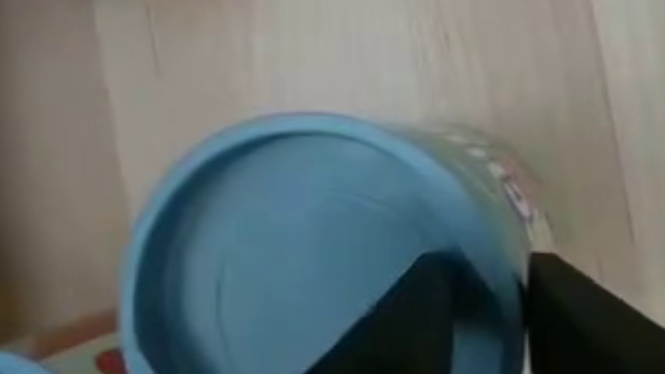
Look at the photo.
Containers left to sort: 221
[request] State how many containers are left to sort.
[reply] There are 221 containers left to sort.
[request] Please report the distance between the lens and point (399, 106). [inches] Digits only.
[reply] 7.4
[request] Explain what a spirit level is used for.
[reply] A spirit level is used to check whether a surface is perfectly horizontal or vertical.
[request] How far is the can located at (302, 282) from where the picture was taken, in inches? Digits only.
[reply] 4.5
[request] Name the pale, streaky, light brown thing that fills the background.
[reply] A wooden surface
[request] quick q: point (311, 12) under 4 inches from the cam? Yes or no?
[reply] No
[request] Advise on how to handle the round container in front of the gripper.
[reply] Grip it firmly but gently around its sides, and keep it upright when lifting in case it has contents.
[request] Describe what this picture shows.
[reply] A blurry close-up shows a round container with a blue top beside black gripper fingers on a pale wooden surface, with part of another blue item at the lower left.
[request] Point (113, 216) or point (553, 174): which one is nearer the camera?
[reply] point (553, 174)
